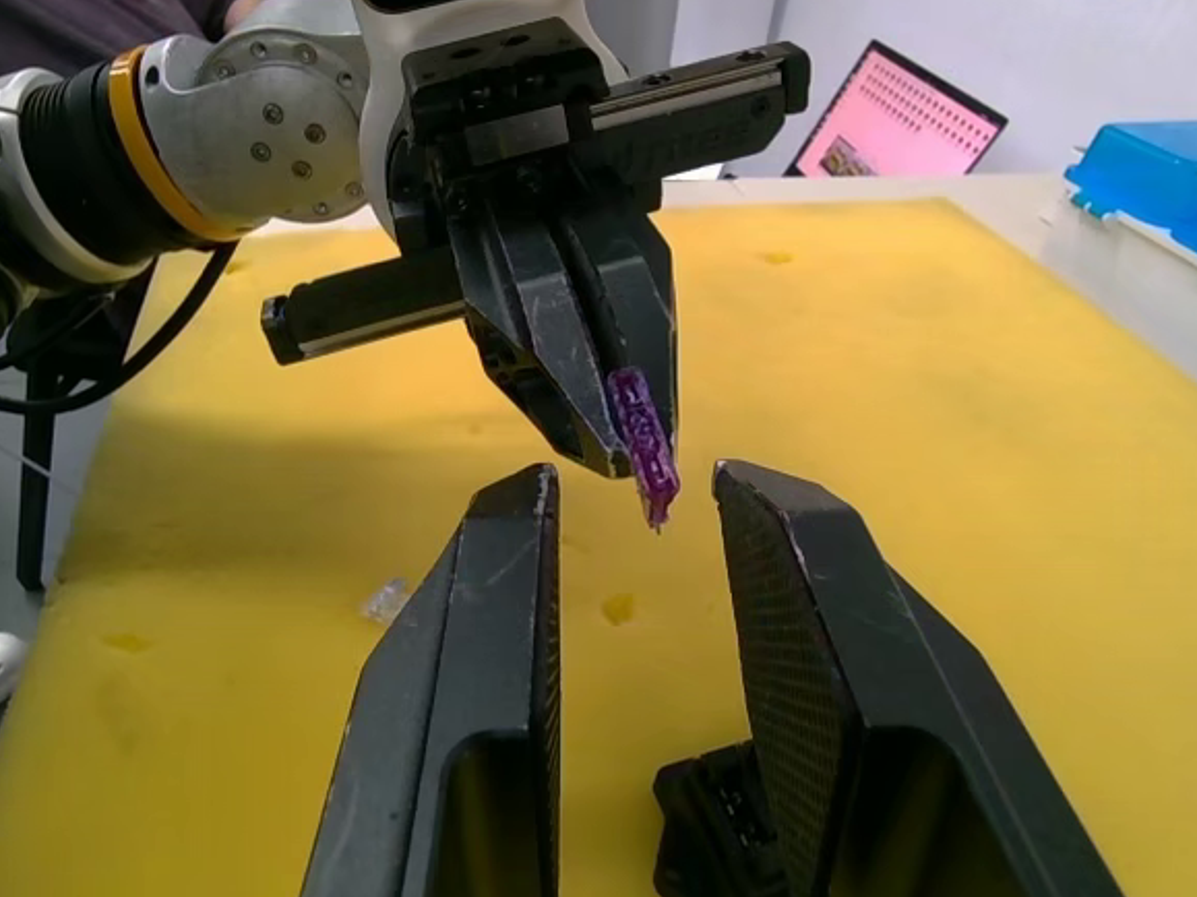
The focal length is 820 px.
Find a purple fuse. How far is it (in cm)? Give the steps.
Pixel: (629, 387)
Edge pixels: (622, 371), (667, 510)
Size in pixels = sqrt((667 - 622)**2 + (510 - 371)**2) = 146 px
True size ~ 2.0 cm
Distance = focal length * true size / size in pixels = 820 * 2.0 / 146 = 11.2 cm
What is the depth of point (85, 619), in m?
0.249
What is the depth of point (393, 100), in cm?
17.0
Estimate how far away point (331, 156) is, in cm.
23.1
